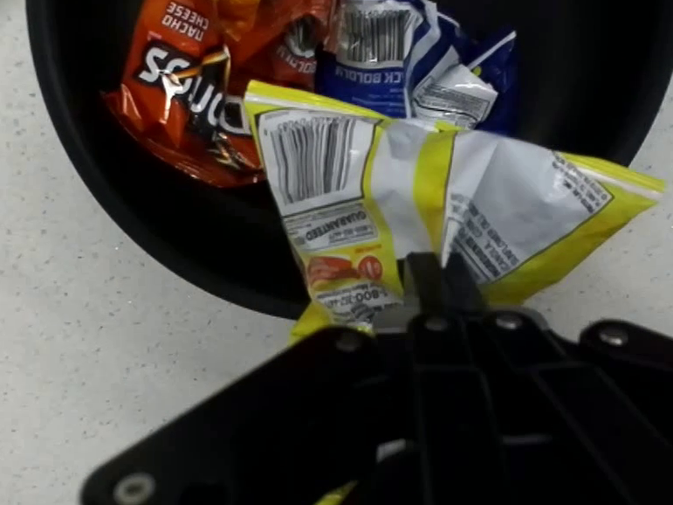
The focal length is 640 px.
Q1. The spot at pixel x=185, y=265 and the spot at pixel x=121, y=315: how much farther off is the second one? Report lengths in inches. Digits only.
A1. 3.2

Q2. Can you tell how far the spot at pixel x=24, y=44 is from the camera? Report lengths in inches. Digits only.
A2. 12.5

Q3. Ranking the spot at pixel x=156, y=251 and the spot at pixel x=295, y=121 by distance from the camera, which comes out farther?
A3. spot at pixel x=156, y=251

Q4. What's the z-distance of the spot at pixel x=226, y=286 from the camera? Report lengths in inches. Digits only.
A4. 12.4

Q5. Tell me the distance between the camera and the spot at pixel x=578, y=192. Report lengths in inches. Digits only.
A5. 6.4

